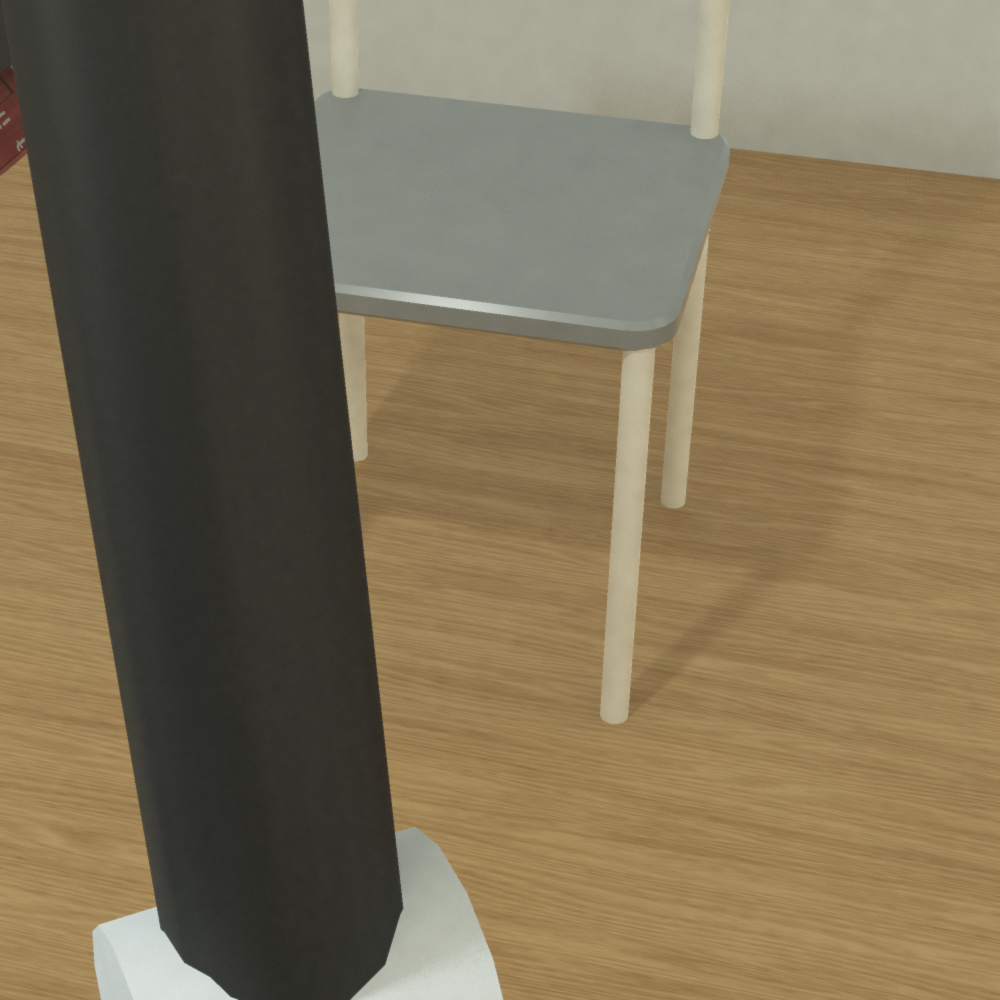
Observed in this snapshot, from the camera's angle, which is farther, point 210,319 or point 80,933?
point 80,933

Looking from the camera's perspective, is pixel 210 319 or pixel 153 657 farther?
pixel 153 657

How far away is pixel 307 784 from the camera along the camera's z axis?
56.0 centimetres

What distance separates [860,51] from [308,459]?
100.49 inches

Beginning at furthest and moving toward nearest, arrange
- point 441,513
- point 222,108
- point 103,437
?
point 441,513, point 103,437, point 222,108

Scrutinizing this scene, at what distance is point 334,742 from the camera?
56.2 centimetres

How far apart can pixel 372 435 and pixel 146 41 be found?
6.306 ft

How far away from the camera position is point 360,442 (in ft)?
7.65

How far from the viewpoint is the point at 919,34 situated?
113.89 inches

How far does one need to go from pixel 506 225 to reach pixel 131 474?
53.46 inches

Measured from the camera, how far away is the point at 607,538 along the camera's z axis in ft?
7.32

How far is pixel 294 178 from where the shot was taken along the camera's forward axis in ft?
1.65

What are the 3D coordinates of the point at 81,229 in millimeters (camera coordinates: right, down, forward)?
(-104, -68, 496)

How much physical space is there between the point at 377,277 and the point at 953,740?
2.411 ft

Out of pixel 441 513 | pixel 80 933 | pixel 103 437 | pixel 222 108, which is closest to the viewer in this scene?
pixel 222 108

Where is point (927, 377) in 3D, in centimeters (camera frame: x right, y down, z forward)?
(54.2, -15.5, 252.3)

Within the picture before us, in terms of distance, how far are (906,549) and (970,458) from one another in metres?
0.21

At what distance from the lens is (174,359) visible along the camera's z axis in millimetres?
503

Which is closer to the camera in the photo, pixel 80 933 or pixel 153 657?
pixel 153 657

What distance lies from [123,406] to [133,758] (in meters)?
0.12

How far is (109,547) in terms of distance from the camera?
540 mm

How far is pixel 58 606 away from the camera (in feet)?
6.93

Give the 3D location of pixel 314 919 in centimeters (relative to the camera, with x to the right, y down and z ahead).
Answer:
(-5.4, 12.2, 57.7)
